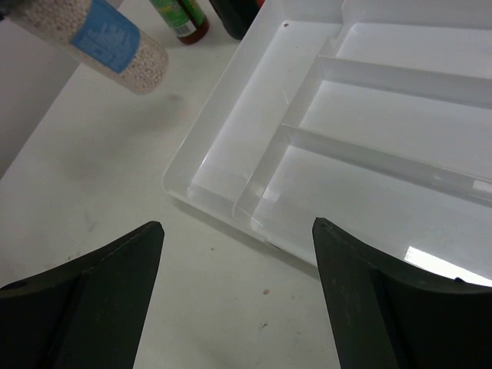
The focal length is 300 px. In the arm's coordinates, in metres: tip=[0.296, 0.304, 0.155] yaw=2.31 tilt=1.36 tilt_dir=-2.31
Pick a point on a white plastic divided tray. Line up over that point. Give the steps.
White plastic divided tray: at (347, 113)
Going straight down, the gripper lands at: (306, 274)
Error right in the image ≈ 0.060 m
Error up in the image ≈ 0.147 m
Image right, in the arm's axes = (cos(yaw), sin(yaw)) = (cos(2.31), sin(2.31)) = (-0.674, 0.739)
Image up, in the arm's axes = (-sin(yaw), cos(yaw)) = (-0.739, -0.674)
Move = error right × image right + error up × image up = 0.060 × (-0.674, 0.739) + 0.147 × (-0.739, -0.674) = (-0.149, -0.055) m
New position = tip + move = (0.296, 0.304) + (-0.149, -0.055) = (0.147, 0.249) m
Distance to move = √((-0.149)² + (-0.055)²) = 0.159 m
Already lined up (within 0.02 m)? 0.159 ≥ 0.02, so no
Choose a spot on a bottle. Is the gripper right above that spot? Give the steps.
Bottle: at (183, 15)
Going straight down, the gripper lands at: (306, 274)
Error right in the image ≈ -0.118 m
Error up in the image ≈ 0.340 m
Image right, in the arm's axes = (cos(yaw), sin(yaw)) = (cos(2.31), sin(2.31)) = (-0.674, 0.739)
Image up, in the arm's axes = (-sin(yaw), cos(yaw)) = (-0.739, -0.674)
Move = error right × image right + error up × image up = -0.118 × (-0.674, 0.739) + 0.340 × (-0.739, -0.674) = (-0.172, -0.316) m
New position = tip + move = (0.296, 0.304) + (-0.172, -0.316) = (0.124, -0.012) m
Distance to move = √((-0.172)² + (-0.316)²) = 0.360 m
Lined up (within 0.02 m)? 0.360 ≥ 0.02, so no
